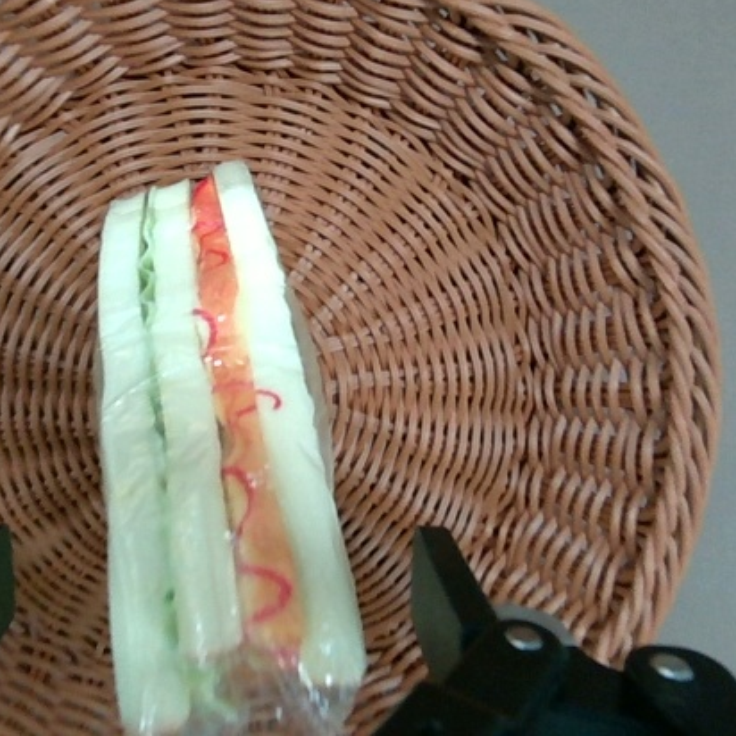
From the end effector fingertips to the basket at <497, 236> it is 14.2 cm.
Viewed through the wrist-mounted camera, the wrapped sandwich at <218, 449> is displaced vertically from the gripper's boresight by 2.5 cm up.
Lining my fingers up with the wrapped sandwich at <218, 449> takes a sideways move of 0.1 cm right.
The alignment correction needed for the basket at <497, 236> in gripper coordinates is 9.1 cm right and 6.6 cm up.
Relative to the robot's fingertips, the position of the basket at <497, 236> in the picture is higher.
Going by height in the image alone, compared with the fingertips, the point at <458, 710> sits lower.
